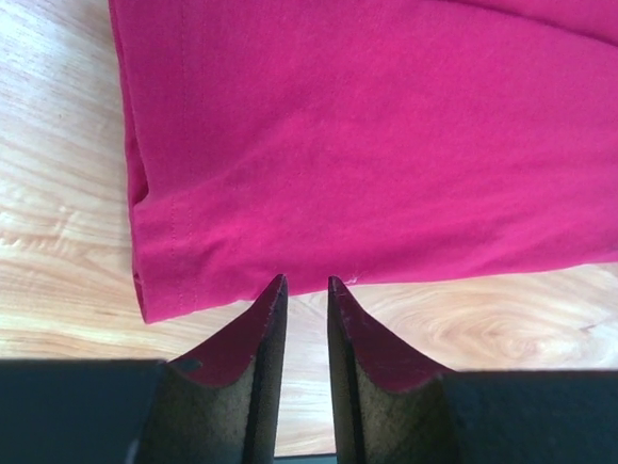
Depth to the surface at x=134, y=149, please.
5.5 inches.
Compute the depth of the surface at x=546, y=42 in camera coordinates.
6.8 inches.
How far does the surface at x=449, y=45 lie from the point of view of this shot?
6.2 inches.
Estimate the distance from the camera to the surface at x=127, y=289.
7.1 inches.
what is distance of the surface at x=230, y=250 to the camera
7.1 inches.
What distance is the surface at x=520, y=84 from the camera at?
7.2 inches.
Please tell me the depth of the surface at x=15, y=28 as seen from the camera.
4.5 inches.
